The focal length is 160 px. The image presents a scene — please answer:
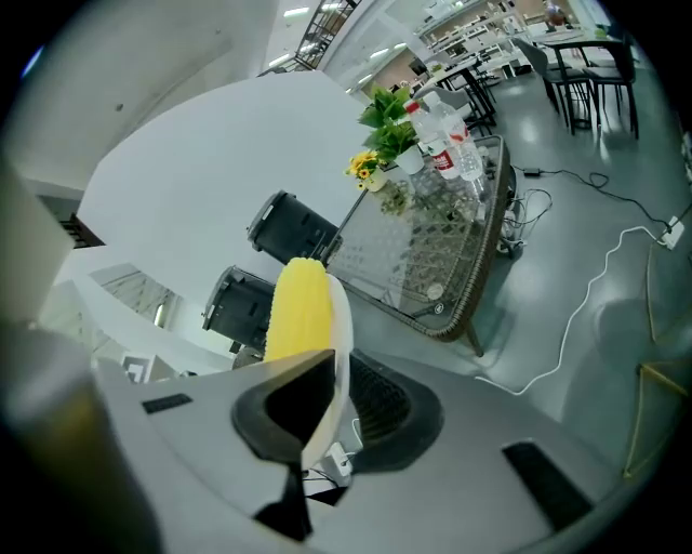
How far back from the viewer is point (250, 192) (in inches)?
60.56

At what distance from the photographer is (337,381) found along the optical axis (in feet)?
0.33

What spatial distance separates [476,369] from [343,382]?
2.770ft

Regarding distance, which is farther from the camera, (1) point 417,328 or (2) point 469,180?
(2) point 469,180

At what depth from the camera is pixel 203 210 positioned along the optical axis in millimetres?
1359

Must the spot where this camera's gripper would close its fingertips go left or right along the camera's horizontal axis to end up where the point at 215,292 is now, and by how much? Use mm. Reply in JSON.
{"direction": "left", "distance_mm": 1040}

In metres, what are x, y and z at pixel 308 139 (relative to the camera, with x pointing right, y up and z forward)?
(-0.463, 1.697, 1.677)

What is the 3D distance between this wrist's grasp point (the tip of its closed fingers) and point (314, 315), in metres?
0.03

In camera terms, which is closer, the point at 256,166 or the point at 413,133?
the point at 413,133

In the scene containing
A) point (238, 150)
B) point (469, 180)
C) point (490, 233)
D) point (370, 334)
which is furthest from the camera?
point (238, 150)

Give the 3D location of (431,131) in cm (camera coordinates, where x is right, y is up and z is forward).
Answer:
(20.6, 34.3, 29.0)

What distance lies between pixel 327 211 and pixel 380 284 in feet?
5.94

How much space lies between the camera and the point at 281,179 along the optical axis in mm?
1666

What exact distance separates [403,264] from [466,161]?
0.30m

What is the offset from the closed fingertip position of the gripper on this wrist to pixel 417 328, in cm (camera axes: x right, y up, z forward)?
(13.7, -4.4, 16.7)

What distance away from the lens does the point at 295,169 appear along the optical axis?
67.43 inches

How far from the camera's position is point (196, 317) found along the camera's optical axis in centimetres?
167.5

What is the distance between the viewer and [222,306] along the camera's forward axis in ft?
3.73

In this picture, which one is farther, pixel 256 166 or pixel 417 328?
pixel 256 166

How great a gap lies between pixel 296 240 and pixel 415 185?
3.607ft

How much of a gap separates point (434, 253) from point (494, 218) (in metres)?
0.15

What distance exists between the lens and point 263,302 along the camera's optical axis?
1.32m

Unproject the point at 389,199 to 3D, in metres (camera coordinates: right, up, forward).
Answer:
(0.171, 0.293, 0.593)

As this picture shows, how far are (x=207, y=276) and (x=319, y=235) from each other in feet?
4.56

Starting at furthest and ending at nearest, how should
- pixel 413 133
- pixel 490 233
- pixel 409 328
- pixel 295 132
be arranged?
1. pixel 295 132
2. pixel 409 328
3. pixel 413 133
4. pixel 490 233

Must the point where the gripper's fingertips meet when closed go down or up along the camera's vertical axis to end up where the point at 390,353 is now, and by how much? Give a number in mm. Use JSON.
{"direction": "down", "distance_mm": 442}

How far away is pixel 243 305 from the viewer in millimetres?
1231
